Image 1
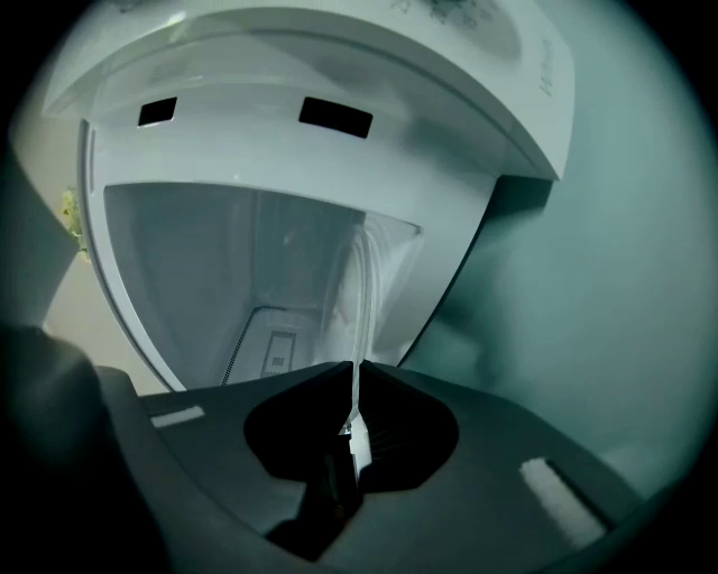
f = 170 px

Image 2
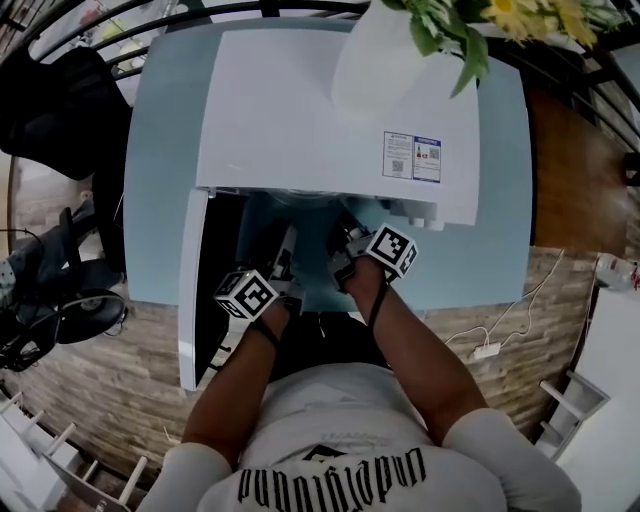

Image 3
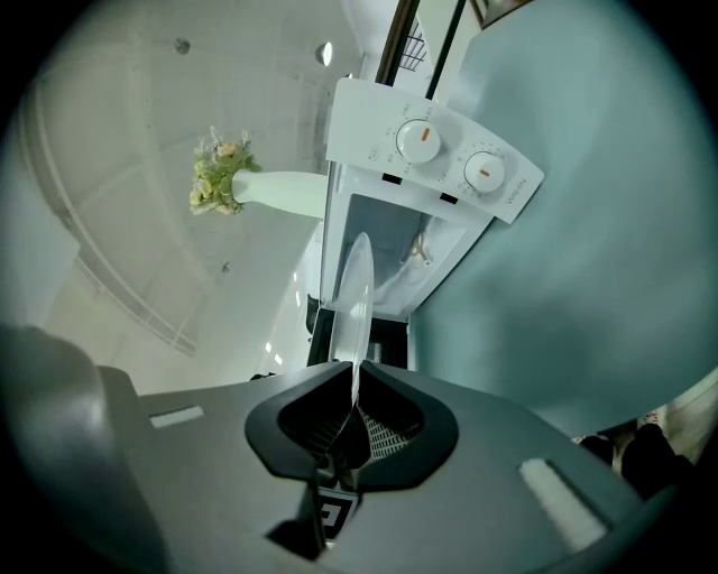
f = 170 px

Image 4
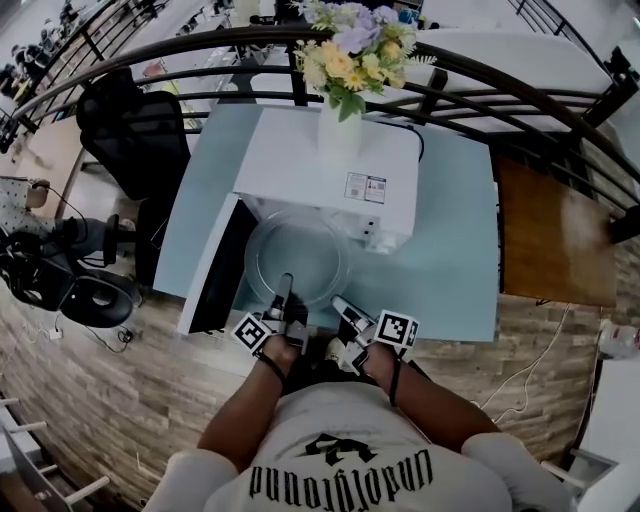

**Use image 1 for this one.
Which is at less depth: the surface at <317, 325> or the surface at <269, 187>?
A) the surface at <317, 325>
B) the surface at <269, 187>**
B

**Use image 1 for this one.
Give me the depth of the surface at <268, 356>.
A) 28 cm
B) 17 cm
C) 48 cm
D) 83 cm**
A

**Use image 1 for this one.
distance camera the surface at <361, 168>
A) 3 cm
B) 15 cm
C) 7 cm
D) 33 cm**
C

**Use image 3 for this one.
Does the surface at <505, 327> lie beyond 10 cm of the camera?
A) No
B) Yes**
B

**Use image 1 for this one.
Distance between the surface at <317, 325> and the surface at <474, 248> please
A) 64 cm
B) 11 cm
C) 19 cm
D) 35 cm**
D

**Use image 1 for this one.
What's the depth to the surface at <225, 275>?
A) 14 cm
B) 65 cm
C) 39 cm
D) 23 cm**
D

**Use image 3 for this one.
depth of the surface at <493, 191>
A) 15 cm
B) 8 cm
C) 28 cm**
A

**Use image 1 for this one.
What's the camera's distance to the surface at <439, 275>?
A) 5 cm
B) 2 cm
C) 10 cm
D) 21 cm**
C

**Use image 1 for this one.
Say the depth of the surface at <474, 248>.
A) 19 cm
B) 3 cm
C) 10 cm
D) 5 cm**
C

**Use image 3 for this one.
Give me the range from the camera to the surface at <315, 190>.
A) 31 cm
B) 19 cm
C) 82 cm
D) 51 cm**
A

